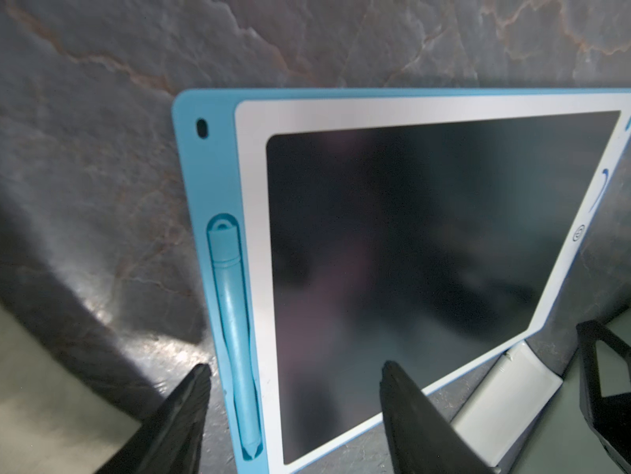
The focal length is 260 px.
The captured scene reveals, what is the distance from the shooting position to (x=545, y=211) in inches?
7.16

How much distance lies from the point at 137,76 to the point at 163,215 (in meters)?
0.04

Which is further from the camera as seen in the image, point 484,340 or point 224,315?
point 484,340

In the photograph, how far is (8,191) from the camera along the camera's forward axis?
58mm

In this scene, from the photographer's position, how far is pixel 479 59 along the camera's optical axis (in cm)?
11.3

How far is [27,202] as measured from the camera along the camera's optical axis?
0.06m

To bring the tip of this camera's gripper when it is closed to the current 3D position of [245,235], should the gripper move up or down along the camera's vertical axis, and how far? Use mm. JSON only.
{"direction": "up", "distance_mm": 49}

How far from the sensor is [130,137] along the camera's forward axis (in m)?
0.07

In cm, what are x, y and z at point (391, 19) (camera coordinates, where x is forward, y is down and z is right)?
(8.9, -6.7, 2.5)

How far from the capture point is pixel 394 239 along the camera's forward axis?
0.12 m

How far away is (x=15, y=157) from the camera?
0.06 m

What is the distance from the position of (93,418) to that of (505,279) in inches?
9.27

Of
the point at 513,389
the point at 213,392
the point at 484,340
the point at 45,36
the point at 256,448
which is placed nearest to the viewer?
the point at 45,36

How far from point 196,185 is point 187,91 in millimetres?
24

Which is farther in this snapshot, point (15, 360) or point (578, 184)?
point (578, 184)

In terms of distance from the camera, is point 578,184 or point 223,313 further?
point 578,184

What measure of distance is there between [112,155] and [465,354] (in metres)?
0.25

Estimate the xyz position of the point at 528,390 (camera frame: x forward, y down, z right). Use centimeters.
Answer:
(35.4, 17.6, 25.9)

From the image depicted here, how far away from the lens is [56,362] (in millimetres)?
77

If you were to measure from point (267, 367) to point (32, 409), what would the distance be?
0.08 meters

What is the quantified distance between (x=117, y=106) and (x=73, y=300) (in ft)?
0.18

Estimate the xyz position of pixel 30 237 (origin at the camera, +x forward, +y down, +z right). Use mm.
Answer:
(63, 0, -76)

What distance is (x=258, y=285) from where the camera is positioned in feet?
0.32

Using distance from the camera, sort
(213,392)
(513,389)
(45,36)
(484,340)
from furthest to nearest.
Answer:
(513,389) > (484,340) > (213,392) > (45,36)

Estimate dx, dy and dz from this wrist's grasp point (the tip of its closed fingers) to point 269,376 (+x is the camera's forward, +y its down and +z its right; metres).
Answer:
(0.026, 0.011, -0.013)

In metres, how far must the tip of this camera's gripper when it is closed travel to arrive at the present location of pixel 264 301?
0.03

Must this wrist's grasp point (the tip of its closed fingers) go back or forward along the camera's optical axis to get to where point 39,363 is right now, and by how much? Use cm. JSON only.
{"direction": "back", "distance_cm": 2.5}
